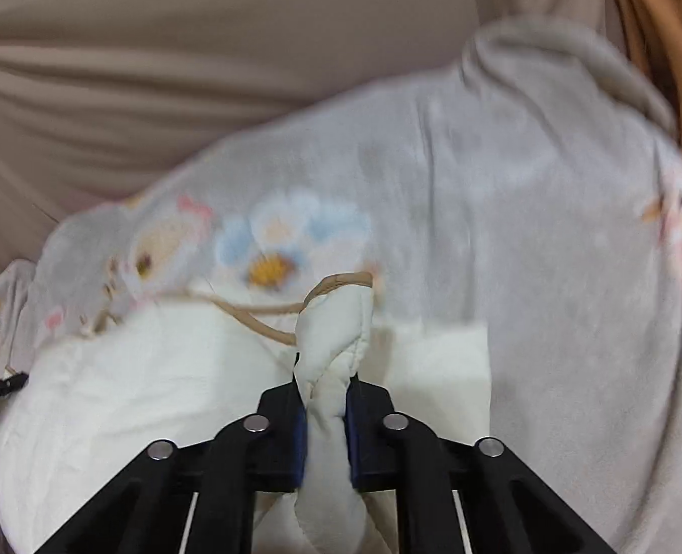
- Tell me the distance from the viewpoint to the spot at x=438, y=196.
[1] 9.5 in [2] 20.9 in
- 1
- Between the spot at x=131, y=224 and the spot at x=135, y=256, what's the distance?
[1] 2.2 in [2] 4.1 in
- 2
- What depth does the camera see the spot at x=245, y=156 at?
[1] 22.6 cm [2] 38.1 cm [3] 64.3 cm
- 2
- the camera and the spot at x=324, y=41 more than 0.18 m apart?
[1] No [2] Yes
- 2
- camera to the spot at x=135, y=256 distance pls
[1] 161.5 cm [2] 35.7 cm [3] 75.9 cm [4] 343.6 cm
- 2
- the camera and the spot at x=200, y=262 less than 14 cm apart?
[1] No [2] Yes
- 1
